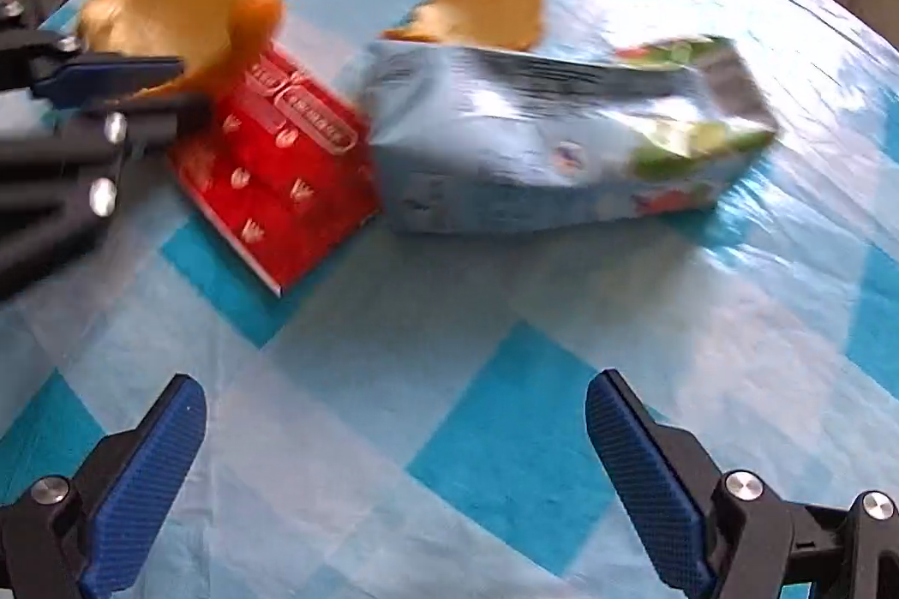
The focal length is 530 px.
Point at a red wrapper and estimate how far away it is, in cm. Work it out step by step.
Location: (278, 175)
Opposite edges: (215, 226), (348, 107)
Apparent size = √((348 − 215)² + (226 − 107)²) = 178 px
Physical size ≈ 6.2 cm
Distance from the camera = focal length × physical size / apparent size = 530 × 6.2 / 178 = 18.5 cm
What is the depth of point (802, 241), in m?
0.149
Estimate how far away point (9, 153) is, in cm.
8.9
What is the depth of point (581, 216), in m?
0.145
